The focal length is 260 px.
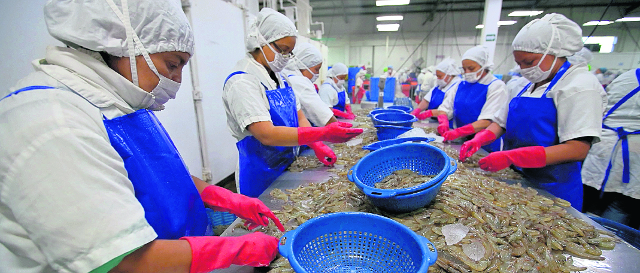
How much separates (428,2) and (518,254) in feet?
65.7

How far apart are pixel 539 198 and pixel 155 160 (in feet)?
8.26

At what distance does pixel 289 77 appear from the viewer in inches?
143

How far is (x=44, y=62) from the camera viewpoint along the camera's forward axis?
926 mm

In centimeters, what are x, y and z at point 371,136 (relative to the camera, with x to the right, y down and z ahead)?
(74, 0, 373)

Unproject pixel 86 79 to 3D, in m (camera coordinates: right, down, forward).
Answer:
(-0.80, -0.19, 0.89)

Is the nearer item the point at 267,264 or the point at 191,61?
the point at 267,264

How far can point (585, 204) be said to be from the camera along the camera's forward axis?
350cm

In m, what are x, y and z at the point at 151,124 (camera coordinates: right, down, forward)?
(-0.75, -0.05, 1.15)

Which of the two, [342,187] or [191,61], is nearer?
[342,187]

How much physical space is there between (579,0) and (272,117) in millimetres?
22214

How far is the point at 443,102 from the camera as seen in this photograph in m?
5.00

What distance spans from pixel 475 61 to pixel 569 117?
2060 mm

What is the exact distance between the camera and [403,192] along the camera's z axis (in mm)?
1383

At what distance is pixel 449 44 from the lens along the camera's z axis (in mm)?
20469

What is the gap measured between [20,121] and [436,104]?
6476 millimetres

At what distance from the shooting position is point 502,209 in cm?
169

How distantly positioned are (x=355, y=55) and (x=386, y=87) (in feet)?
47.8

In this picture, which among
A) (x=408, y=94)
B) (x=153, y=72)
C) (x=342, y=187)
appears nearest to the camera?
(x=153, y=72)

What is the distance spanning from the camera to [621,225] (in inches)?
72.3

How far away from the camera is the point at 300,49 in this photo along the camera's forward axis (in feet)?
15.2

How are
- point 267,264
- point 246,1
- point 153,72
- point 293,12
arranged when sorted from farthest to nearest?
point 293,12 → point 246,1 → point 267,264 → point 153,72
